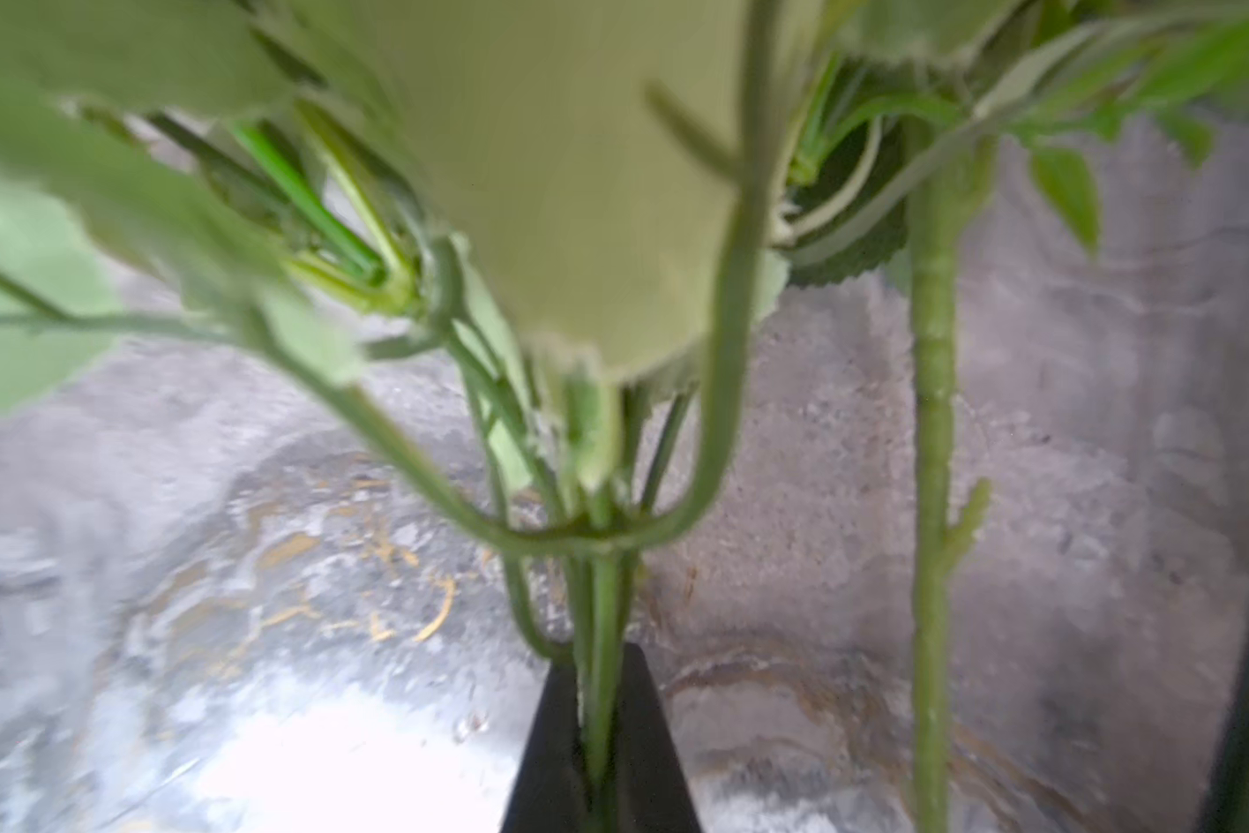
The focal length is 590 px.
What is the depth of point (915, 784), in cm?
10.6
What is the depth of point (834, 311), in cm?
11.6
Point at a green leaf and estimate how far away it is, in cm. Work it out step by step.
Position in the image: (1063, 178)
Edge pixels: (1040, 146), (1100, 226)
Size in pixels = √((1100 - 1040)² + (226 - 146)²) = 100 px
Real size ≈ 1.8 cm
Distance = focal length × real size / size in pixels = 590 × 1.8 / 100 = 10.6 cm
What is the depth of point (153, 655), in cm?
12.4
